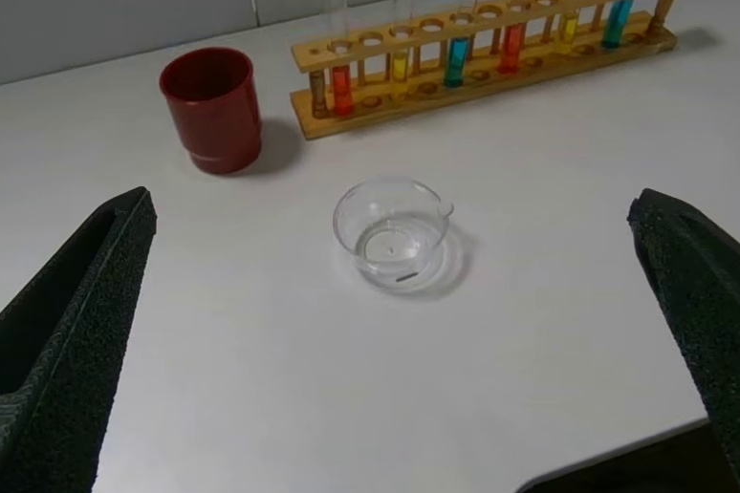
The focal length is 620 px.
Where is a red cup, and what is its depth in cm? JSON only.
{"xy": [228, 101], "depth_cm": 50.9}
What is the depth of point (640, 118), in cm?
57.5
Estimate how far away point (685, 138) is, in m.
0.556
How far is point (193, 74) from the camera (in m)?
0.553
